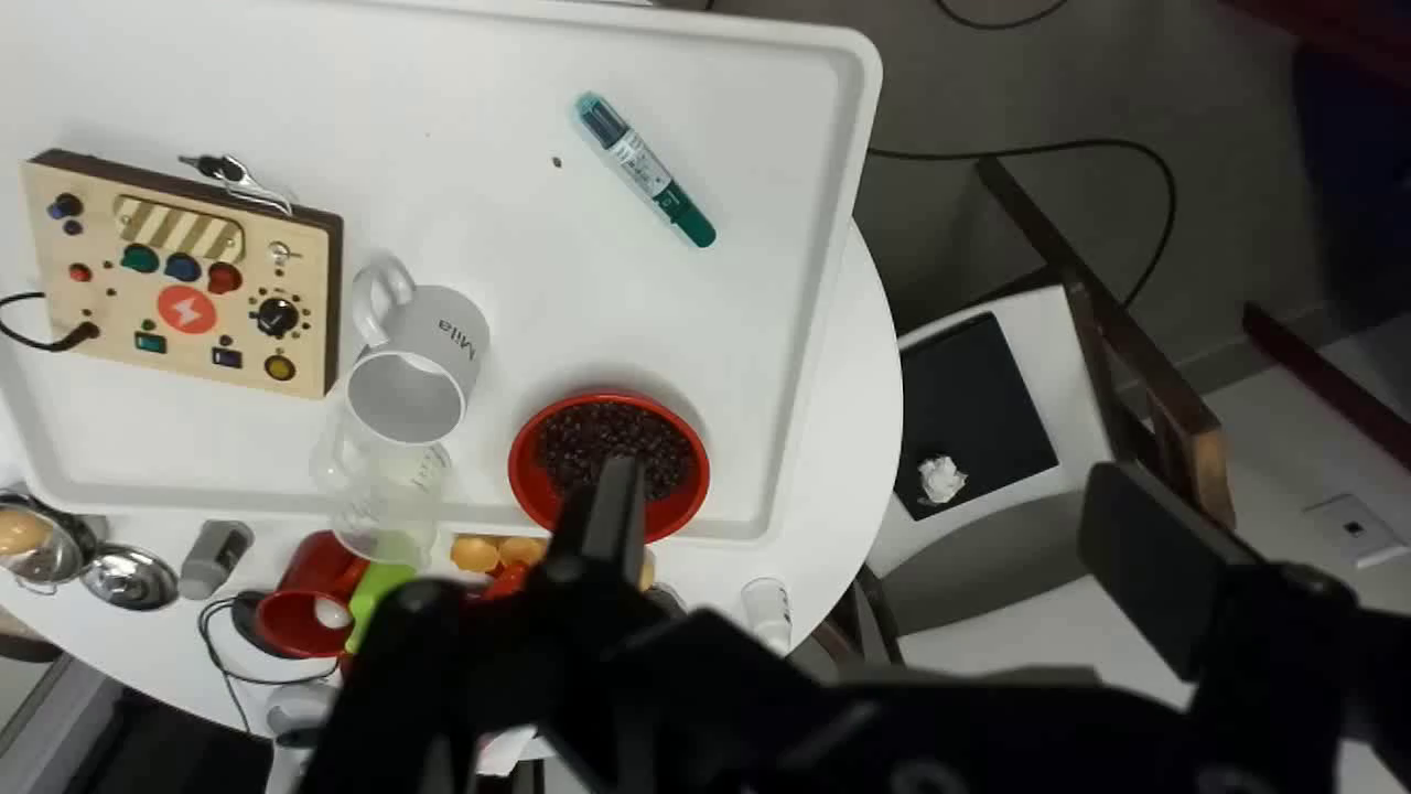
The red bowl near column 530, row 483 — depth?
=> Looks like 66.4 cm.
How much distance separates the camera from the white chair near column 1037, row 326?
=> The white chair near column 1037, row 326 sits about 104.6 cm away.
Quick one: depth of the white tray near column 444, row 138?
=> I'd say 55.3 cm.
